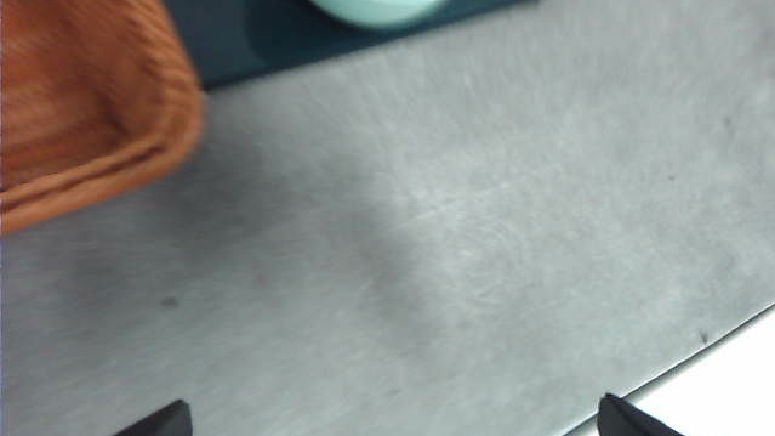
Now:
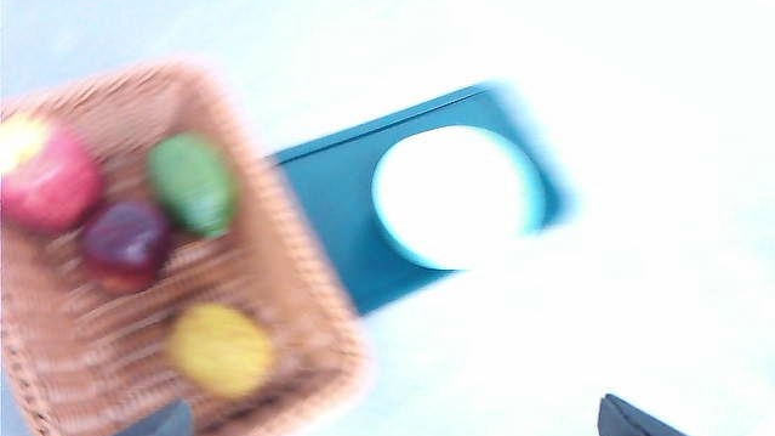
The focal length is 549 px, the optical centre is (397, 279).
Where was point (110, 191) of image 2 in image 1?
out of view
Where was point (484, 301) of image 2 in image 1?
[391, 84]
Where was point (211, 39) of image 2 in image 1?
out of view
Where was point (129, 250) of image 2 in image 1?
out of view
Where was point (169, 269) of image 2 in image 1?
out of view
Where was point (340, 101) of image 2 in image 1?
out of view
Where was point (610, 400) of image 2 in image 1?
on the gripper
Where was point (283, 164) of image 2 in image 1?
out of view
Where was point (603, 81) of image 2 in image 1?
out of view
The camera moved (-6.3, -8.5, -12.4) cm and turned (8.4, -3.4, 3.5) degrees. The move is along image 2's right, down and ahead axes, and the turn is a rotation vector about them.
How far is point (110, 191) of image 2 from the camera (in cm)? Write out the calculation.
In image 1: out of view, so can't triangulate
Depth by eye ≈ 41.4 cm
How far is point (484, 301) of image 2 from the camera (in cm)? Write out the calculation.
In image 1: (391, 84)
Lens distortion: small
With the camera's turn undone = (391, 84) rotated by (-8.4, 3.4, -3.5) degrees = (414, 170)
Shift in y = 170 − 301 = -131 px
Pixels from centre = 170 − 279 = -109 px
Depth = (focal length × move down − pixels from centre × move ahead) / shift = (549 × (-8.5) − (-109) × (-12.4)) / (-131) = (-4666.5 − 1351.6) / (-131) = -6018.1 / (-131) = 45.9 cm
